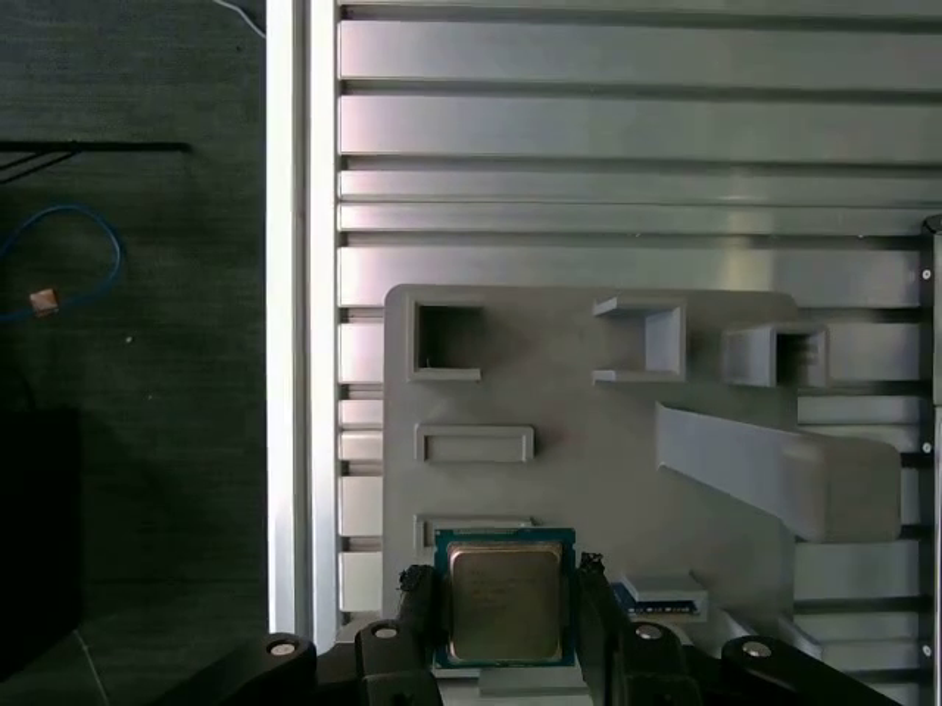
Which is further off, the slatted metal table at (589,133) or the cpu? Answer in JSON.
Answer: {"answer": "slatted metal table"}
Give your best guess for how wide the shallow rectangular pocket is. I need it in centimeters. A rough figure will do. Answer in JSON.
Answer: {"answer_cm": 2}
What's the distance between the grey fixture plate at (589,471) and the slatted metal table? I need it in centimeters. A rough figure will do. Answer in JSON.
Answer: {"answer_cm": 18}
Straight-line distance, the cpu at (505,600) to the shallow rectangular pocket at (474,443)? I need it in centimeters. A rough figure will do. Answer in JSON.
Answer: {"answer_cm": 14}
